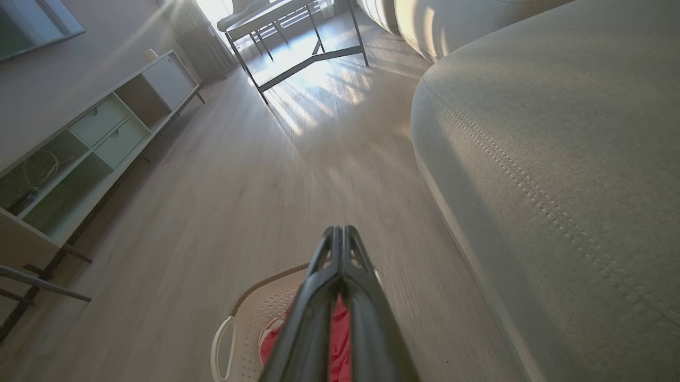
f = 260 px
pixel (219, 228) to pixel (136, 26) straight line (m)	3.01
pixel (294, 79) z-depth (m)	1.93
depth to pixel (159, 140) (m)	2.32
